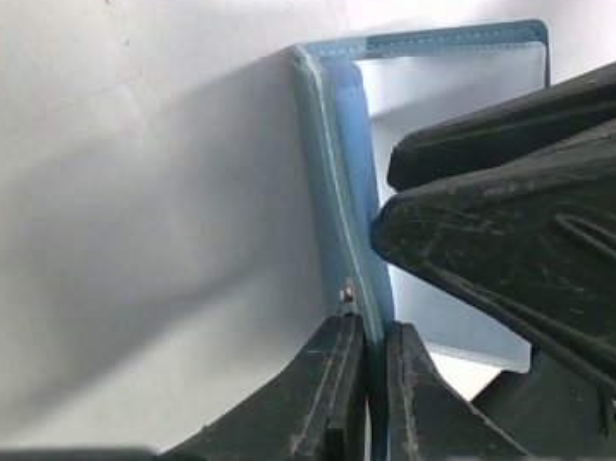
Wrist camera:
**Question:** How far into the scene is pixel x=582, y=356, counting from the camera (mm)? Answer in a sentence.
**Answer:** Pixel x=582, y=356 sits 127 mm from the camera.

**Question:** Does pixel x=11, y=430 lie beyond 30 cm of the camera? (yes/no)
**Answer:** no

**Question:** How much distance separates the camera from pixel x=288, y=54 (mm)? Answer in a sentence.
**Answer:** The camera is separated from pixel x=288, y=54 by 191 mm.

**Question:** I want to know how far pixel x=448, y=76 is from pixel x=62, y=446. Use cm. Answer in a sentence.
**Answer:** Between pixel x=448, y=76 and pixel x=62, y=446, the distance is 14.6 cm.

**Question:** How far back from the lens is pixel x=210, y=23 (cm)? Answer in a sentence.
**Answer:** Relative to the camera, pixel x=210, y=23 sits at a depth of 17.6 cm.

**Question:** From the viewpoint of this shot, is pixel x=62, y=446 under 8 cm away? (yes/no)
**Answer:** no

